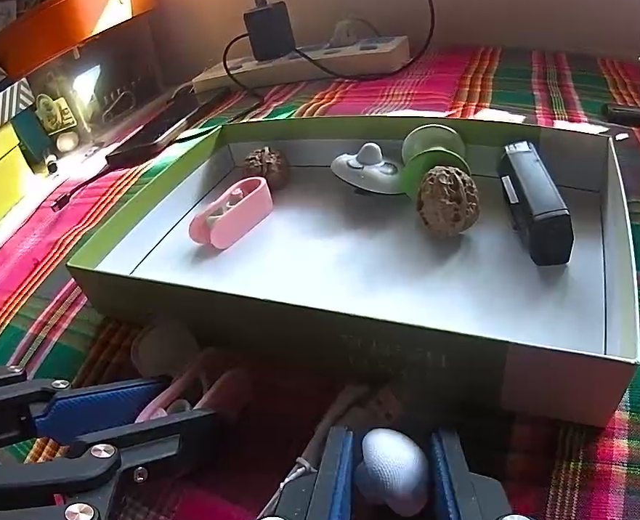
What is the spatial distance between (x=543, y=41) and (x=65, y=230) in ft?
1.75

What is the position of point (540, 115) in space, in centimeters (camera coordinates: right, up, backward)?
(16.0, 11.5, -29.6)

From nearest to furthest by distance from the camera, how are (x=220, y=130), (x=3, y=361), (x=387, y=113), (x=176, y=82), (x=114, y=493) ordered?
(x=114, y=493), (x=3, y=361), (x=220, y=130), (x=387, y=113), (x=176, y=82)

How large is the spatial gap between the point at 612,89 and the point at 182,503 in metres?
0.45

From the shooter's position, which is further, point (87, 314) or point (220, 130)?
point (220, 130)

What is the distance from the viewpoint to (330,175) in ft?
0.88

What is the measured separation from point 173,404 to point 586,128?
308 mm

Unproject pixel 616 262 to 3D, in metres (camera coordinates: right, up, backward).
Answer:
(0.113, 0.003, -0.145)

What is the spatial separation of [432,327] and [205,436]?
8.1 centimetres

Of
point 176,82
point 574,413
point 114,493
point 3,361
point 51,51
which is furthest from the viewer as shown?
point 176,82

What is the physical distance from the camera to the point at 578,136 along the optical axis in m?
0.19

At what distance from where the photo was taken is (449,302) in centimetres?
17.1

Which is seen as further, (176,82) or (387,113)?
(176,82)

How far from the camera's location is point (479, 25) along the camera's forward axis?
0.46 meters

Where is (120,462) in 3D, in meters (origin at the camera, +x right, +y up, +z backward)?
(-0.056, -0.051, -0.102)

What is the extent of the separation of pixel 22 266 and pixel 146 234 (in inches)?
6.35

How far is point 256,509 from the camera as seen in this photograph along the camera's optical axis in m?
0.12

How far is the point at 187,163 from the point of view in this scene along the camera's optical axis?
271 mm

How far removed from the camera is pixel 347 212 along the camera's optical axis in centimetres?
23.5

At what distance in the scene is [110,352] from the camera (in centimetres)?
20.1

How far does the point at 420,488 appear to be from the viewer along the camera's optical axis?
103 mm

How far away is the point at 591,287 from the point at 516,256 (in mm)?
37

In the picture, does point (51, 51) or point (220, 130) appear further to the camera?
point (51, 51)
